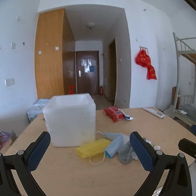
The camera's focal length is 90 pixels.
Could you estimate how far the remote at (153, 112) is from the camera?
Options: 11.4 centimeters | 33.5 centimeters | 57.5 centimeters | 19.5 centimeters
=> 57.5 centimeters
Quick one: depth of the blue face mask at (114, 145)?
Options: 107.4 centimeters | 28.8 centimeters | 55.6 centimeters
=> 28.8 centimeters
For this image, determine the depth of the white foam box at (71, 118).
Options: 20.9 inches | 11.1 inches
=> 11.1 inches
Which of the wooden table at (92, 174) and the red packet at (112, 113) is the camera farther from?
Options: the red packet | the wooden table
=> the red packet
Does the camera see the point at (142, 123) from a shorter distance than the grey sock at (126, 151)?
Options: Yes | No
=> No
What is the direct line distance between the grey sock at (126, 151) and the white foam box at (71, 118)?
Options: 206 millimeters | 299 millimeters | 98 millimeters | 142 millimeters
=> 206 millimeters
